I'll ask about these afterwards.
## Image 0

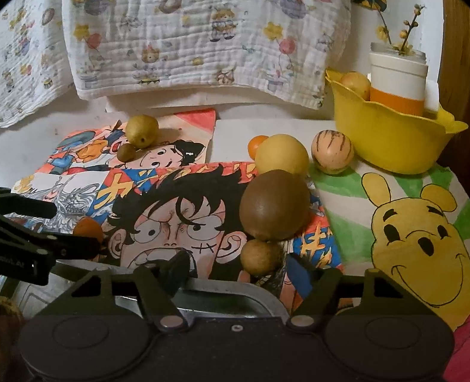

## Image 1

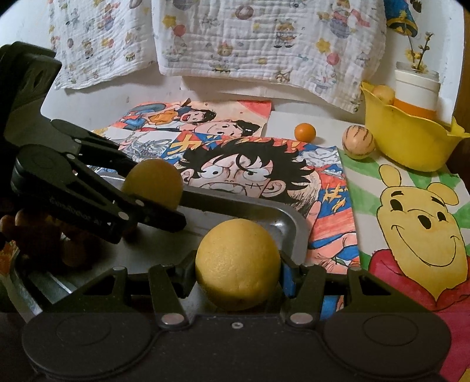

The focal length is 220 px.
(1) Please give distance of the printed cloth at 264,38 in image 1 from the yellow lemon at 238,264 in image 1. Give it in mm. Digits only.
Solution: 423
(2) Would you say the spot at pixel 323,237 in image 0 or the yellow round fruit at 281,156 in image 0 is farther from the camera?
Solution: yellow round fruit at 281,156 in image 0
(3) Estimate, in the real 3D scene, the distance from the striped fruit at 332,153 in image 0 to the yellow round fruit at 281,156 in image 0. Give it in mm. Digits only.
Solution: 68
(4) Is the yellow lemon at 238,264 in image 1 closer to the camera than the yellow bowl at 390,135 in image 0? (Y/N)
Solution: Y
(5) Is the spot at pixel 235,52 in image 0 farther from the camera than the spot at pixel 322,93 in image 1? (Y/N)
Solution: N
